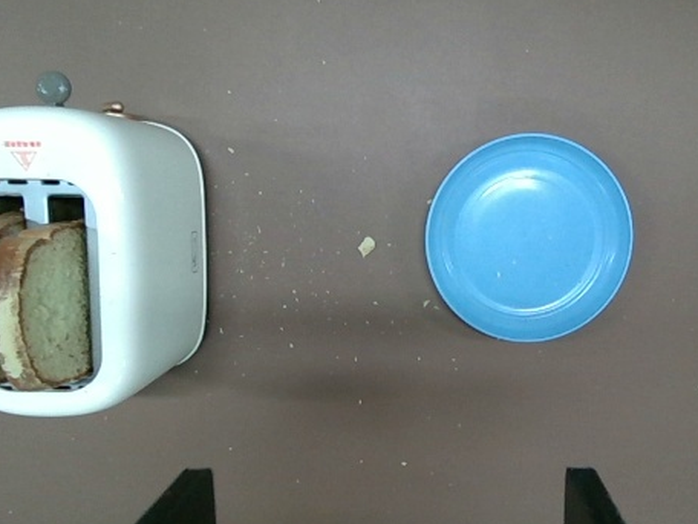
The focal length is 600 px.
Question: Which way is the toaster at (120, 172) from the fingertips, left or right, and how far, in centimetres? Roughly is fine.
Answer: left by 21 cm

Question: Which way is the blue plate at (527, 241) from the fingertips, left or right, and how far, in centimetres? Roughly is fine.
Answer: right by 11 cm

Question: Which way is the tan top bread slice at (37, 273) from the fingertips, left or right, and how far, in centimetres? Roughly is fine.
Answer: left by 23 cm

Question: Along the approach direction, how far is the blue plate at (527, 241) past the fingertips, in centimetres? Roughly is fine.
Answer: 42 cm

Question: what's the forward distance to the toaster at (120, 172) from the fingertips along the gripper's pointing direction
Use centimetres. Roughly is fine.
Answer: 26 cm

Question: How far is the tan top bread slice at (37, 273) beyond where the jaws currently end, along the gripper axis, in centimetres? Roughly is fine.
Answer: 20 cm

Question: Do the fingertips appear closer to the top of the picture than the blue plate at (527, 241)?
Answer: no

